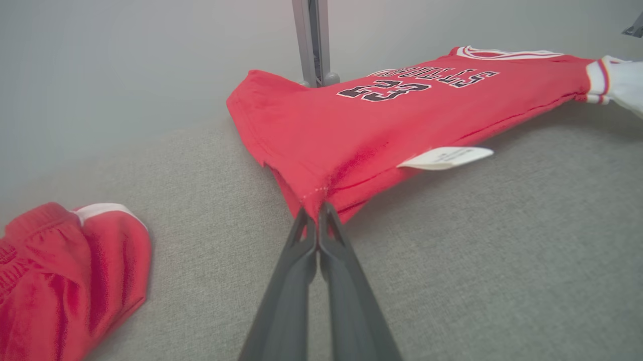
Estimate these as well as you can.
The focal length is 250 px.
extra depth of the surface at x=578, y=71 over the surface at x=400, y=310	7.7 cm
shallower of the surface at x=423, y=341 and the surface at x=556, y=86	the surface at x=423, y=341
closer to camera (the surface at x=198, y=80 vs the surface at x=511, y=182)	the surface at x=511, y=182
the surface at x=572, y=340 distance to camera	12.9 cm
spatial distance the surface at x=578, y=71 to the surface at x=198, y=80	58.4 cm
